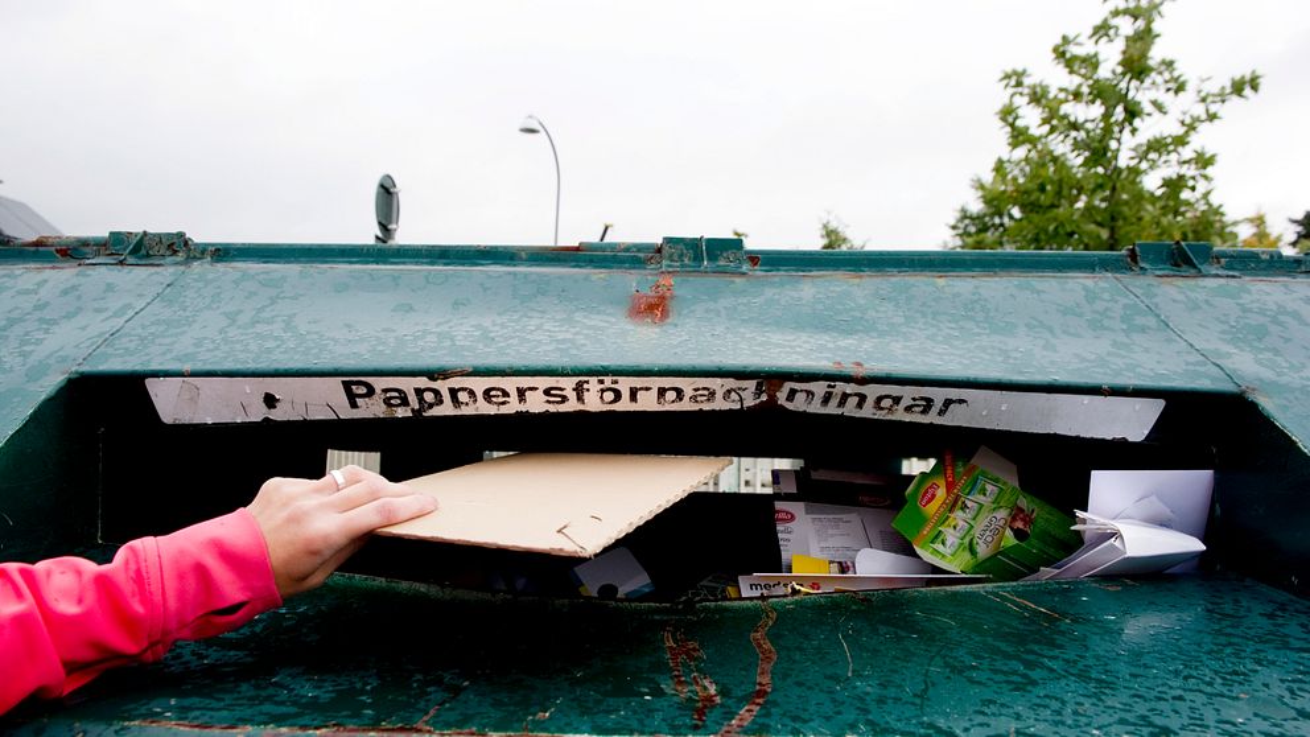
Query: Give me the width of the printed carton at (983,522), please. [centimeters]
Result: roughly 12.2 cm
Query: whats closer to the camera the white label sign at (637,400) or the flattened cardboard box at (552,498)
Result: the flattened cardboard box
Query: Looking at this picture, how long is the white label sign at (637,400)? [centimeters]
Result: roughly 93.2 cm
